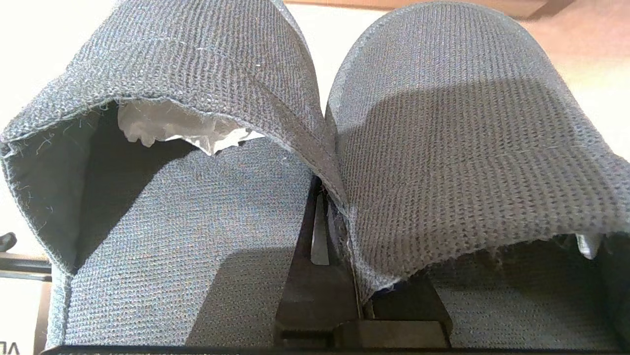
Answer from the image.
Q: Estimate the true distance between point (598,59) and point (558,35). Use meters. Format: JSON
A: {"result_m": 0.083}
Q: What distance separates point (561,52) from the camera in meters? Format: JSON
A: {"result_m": 0.557}
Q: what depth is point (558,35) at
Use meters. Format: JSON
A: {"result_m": 0.557}
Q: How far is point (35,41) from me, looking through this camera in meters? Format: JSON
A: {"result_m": 0.563}
